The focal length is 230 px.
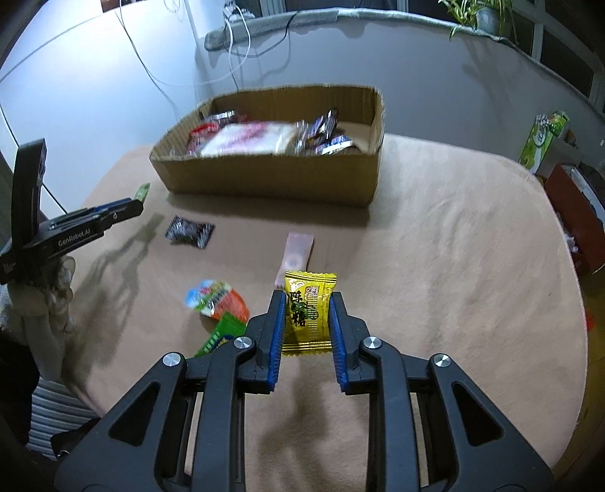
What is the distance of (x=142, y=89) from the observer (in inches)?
15.77

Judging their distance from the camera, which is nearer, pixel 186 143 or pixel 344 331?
pixel 344 331

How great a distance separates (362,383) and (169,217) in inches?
10.37

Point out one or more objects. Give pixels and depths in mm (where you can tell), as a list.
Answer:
- box (272, 177): 202 mm
- black packet (189, 231): 214 mm
- green carton (543, 140)
- yellow candy packet (307, 315): 111 mm

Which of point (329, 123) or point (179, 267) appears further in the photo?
point (329, 123)

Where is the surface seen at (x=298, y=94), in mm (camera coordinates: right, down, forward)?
(-8, -201, 281)

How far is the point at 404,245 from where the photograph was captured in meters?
0.185

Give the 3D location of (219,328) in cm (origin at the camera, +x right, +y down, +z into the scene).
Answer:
(-5.7, 6.0, 14.1)

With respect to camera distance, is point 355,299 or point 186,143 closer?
point 355,299

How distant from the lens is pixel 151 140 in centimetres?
48.9

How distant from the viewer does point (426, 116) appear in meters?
0.558

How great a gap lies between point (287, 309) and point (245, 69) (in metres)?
0.761

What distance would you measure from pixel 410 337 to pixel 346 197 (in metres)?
0.130

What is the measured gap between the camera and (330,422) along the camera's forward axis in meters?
0.113

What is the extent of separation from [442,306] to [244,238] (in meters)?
0.178

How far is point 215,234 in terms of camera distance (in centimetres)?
21.7

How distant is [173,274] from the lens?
0.195 m

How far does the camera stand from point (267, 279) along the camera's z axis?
18.2cm
